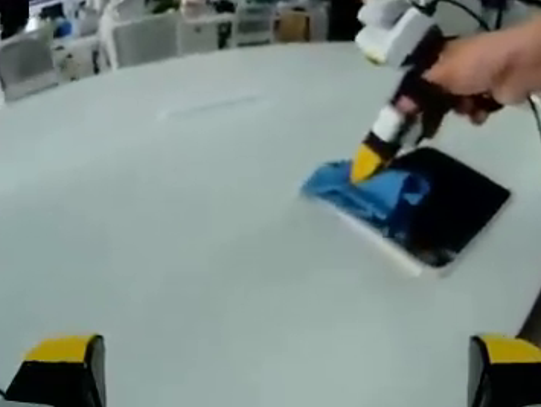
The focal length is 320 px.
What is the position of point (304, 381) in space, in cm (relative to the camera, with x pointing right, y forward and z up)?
(2.2, 19.2, -11.9)

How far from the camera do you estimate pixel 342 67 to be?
0.93 metres

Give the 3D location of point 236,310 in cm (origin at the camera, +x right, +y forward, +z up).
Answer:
(-2.6, 24.1, -8.3)

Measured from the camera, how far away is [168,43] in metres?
1.66

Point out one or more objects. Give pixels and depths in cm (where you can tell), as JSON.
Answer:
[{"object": "blue cleaning cloth", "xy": [377, 194], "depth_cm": 32.2}, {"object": "white round table", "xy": [154, 235], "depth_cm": 30.9}, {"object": "dark rectangular mirror", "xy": [451, 206]}]

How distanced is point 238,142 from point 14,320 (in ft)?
1.25

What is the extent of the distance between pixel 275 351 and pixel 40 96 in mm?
1060

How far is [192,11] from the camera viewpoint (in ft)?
10.65

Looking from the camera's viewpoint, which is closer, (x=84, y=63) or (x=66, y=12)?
(x=84, y=63)

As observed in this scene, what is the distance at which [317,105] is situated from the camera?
24.25 inches

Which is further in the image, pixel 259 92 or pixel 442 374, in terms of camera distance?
pixel 259 92

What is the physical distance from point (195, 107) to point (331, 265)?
0.46 m

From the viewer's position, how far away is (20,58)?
1.35m

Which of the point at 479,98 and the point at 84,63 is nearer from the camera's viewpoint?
the point at 479,98

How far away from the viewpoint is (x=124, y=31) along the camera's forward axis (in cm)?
148.0

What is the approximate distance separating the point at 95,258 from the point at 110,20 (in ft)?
8.04

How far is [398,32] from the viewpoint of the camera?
24.9cm

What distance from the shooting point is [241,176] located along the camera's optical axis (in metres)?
0.40
